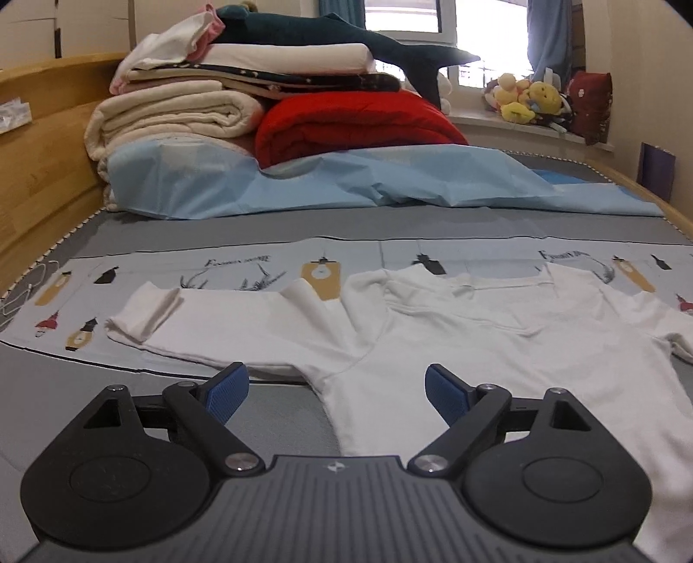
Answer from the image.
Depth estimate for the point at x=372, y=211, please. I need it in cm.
The camera depth at the point at x=372, y=211 is 70.3 cm.

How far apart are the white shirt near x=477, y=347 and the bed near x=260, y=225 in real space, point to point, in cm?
The direct distance between the white shirt near x=477, y=347 and the bed near x=260, y=225 works out to 51.1 cm.

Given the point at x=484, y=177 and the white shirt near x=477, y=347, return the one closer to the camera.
From the camera's viewpoint, the closer of the point at x=484, y=177 and the white shirt near x=477, y=347 is the white shirt near x=477, y=347.

